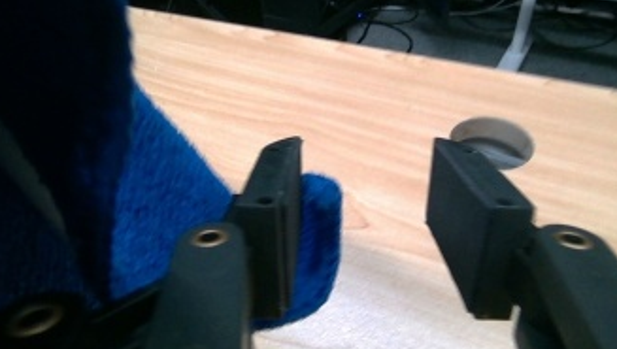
**Question:** Distance of the surface at [576, 99] from the lens? Reply in plain English.
**Answer:** From the viewpoint of this photo, the surface at [576, 99] is 0.262 meters away.

**Question:** Please report the distance between the lens and the surface at [383, 134]. Reply in plain English.
**Answer:** Looking through the camera, the surface at [383, 134] is about 0.264 meters away.

**Question:** Please determine how far apart the surface at [544, 100] and the surface at [582, 153] are. Reply in plain English.
**Answer:** The 3D distance between the surface at [544, 100] and the surface at [582, 153] comes to 0.053 meters.

